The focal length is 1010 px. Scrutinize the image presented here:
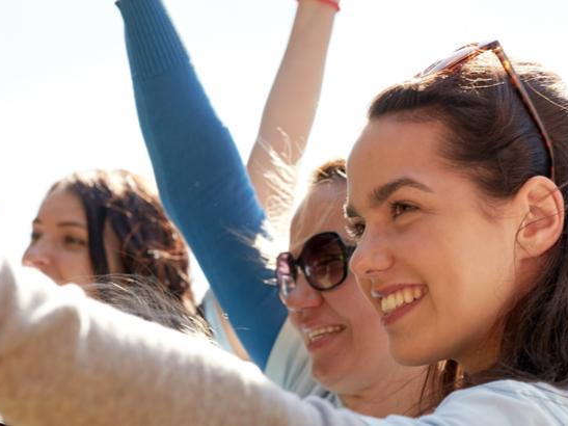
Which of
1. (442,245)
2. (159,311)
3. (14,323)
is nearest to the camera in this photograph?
(14,323)

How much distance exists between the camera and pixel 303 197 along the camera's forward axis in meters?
2.79

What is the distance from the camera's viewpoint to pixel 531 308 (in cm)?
180

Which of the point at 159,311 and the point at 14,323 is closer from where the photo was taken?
the point at 14,323

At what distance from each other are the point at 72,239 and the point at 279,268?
34.6 inches

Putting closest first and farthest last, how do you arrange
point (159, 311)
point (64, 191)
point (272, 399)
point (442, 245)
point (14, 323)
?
point (14, 323)
point (272, 399)
point (442, 245)
point (159, 311)
point (64, 191)

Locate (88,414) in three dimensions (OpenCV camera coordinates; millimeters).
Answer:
(-184, 190, 949)

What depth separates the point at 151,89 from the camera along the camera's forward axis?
2.77 metres

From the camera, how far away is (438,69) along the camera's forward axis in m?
2.03

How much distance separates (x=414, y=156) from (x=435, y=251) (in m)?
0.19

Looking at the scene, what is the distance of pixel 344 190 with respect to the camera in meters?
2.68

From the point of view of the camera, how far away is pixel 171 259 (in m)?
3.18

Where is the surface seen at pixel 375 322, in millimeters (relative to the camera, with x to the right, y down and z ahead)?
(224, 269, 2481)

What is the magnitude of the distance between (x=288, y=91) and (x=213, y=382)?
2.35 meters

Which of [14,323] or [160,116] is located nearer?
[14,323]

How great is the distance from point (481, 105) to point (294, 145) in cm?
136

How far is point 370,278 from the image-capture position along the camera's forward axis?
6.06 feet

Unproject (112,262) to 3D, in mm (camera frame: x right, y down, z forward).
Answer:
(-528, 152, 3099)

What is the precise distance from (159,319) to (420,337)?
67 centimetres

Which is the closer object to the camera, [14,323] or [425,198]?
[14,323]

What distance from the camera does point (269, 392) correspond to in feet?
3.49

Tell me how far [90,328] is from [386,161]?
3.12 ft

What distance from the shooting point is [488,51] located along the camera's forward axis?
2064 millimetres
